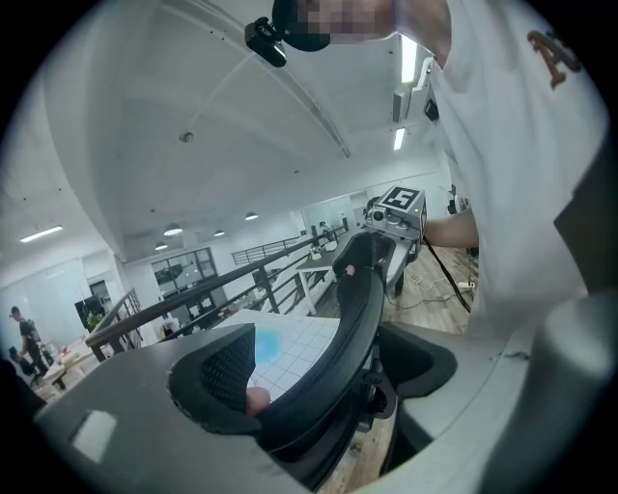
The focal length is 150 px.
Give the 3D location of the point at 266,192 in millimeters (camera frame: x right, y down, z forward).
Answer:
(-1710, -2166, 5319)

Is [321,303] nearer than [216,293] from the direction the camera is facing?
Yes

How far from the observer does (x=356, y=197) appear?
519.0cm

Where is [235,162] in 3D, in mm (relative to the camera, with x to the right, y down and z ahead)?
(-1974, -2232, 3225)

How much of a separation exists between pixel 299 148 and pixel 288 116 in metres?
1.287

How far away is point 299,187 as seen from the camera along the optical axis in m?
5.408

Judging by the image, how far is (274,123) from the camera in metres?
2.411

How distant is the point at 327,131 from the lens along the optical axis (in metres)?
3.013

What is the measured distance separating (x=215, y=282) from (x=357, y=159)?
5.628 m

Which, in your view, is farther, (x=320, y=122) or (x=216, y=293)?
(x=216, y=293)

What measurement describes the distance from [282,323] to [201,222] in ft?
18.676

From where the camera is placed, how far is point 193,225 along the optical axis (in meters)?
4.514

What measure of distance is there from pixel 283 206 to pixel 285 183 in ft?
3.005

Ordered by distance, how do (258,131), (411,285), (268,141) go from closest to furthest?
(411,285) → (258,131) → (268,141)

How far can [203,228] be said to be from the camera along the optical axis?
15.487 feet

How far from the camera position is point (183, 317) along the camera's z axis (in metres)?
4.556

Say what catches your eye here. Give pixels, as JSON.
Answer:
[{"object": "backrest", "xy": [354, 323]}]

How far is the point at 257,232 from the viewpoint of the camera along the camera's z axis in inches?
216.76
